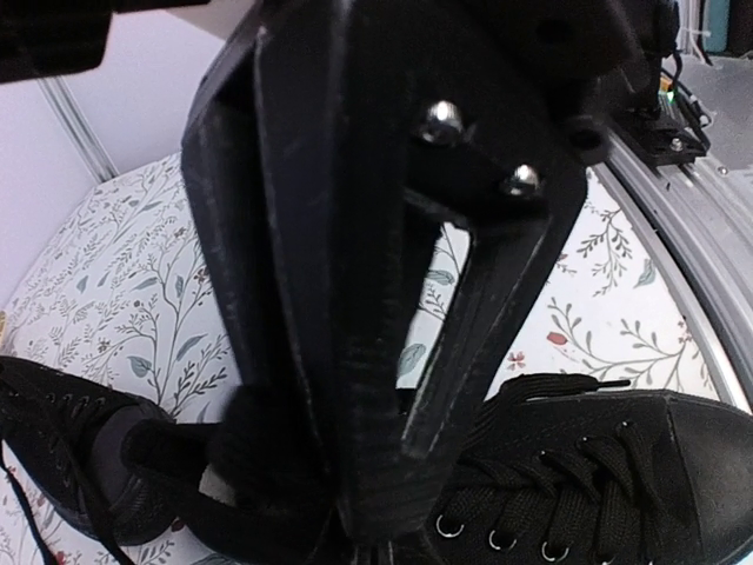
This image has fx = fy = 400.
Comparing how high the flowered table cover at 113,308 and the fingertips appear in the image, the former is higher.
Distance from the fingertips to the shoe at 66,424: 0.19 m.
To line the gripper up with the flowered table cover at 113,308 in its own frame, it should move 0.23 m left and 0.07 m down.
